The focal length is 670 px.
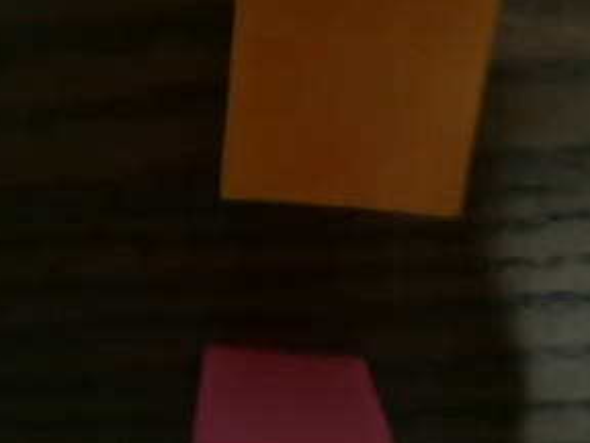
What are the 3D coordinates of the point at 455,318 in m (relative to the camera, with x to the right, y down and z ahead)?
(0.025, 0.015, 0.105)

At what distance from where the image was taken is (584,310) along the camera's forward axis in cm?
10.6

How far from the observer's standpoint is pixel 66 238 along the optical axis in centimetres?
9.7

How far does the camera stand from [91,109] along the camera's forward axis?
0.093 m

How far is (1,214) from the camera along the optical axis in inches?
3.74

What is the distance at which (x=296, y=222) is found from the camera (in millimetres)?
99

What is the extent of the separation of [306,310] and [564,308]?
4.1 centimetres

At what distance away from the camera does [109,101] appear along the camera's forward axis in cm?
9.2

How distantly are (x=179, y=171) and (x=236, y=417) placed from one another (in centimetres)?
3.6

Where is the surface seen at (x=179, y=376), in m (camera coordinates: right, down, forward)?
(-0.019, 0.025, 0.104)

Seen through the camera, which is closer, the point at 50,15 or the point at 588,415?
the point at 50,15

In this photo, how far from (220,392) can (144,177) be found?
3.2 cm

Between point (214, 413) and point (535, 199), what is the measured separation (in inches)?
2.23

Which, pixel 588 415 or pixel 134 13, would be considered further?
pixel 588 415

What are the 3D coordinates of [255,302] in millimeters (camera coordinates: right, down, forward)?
(-6, 13, 102)

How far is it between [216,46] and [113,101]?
16 millimetres

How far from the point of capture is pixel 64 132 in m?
0.093

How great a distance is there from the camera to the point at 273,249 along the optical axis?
3.93 inches

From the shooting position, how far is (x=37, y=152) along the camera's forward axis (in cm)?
9.3

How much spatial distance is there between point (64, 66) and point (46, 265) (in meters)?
0.029
